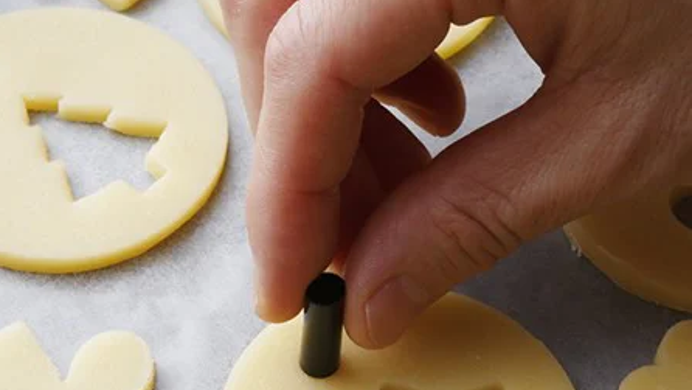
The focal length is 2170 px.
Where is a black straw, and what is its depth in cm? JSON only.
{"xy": [323, 325], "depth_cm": 43.7}
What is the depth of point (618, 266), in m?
0.472
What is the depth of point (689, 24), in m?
0.410
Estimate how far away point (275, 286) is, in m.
0.435
